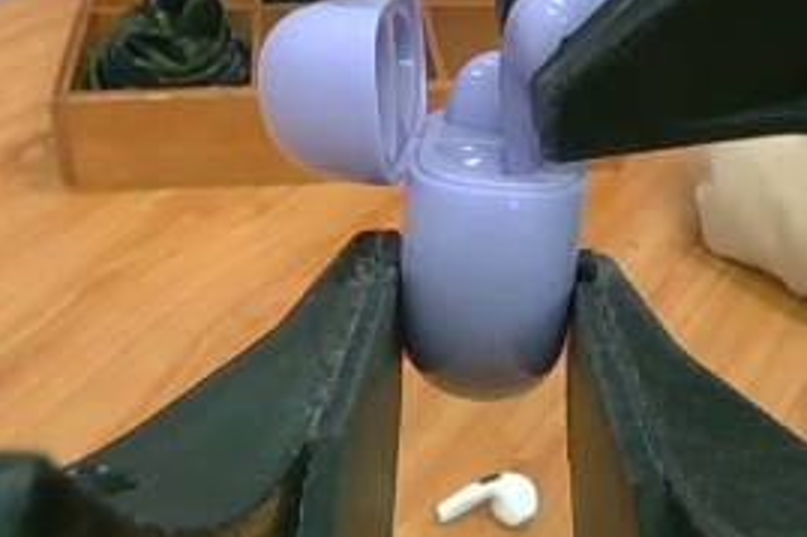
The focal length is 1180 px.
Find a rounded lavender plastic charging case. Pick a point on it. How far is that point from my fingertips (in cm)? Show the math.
Where the fingertips would meet: at (483, 271), depth ≈ 14.9 cm
Rounded lavender plastic charging case: at (493, 217), depth ≈ 12.2 cm
Ahead = object depth − fingertip depth = 12.2 − 14.9 = -2.7 cm
Right of the fingertips ≈ 0.1 cm
Down from the fingertips ≈ -0.9 cm
Distance = √(ahead² + right² + down²) = √((-2.7)² + 0.1² + (-0.9)²) = 2.8 cm
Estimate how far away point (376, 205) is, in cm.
53.5
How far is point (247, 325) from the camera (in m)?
0.459
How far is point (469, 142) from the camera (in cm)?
13.0
